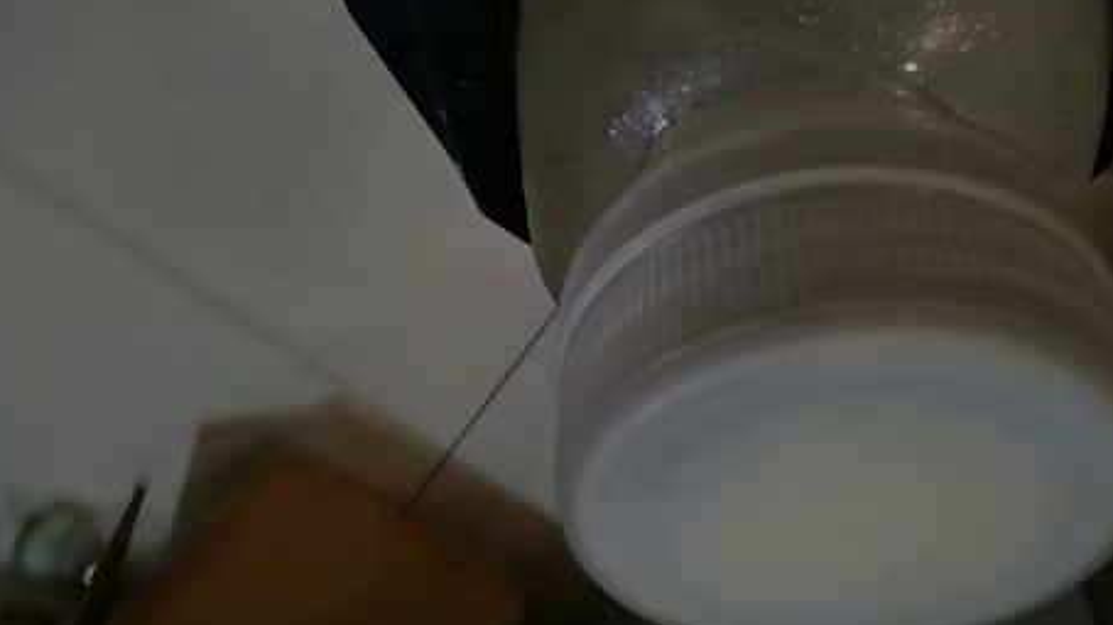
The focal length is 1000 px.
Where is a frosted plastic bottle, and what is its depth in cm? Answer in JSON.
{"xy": [854, 400], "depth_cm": 5.8}
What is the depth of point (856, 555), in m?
0.071
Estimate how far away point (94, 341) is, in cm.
88.6
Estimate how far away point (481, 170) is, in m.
0.082
